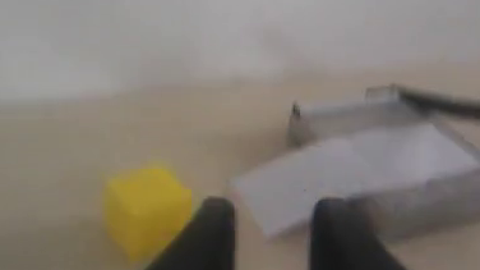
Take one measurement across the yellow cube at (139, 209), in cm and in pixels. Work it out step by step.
Real size ≈ 8.3 cm
Edge pixels: (112, 237), (174, 175)
Size in pixels = √((174 − 112)² + (237 − 175)²) = 88 px
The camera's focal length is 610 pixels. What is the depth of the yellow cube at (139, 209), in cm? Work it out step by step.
Distance = focal length × real size ÷ size in pixels = 610 × 8.3 ÷ 88 = 57.5 cm
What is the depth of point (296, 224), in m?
0.651
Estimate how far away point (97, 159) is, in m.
0.713
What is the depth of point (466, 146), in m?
0.768
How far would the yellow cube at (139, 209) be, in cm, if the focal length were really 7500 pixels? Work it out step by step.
Distance = focal length × real size ÷ size in pixels = 7500 × 8.3 ÷ 88 = 707.4 cm
